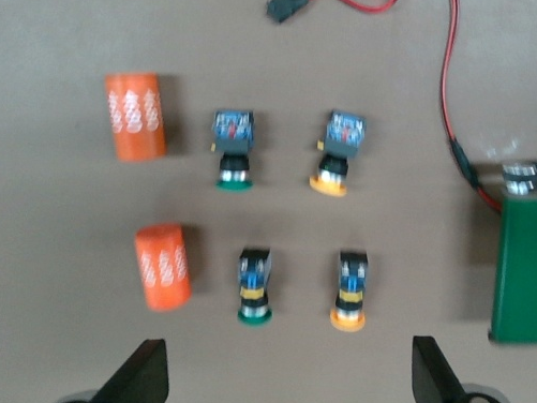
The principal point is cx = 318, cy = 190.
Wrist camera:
Please state where the orange cylinder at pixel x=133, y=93 is relative to the camera as three numbers (x, y, z) in centimeters, using axes x right, y up, z backward.
[-16.8, 8.7, -37.4]

Camera-frame coordinates of the black connector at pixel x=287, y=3 (x right, y up, z backward), in centimeters?
[-2.8, 16.9, -37.6]

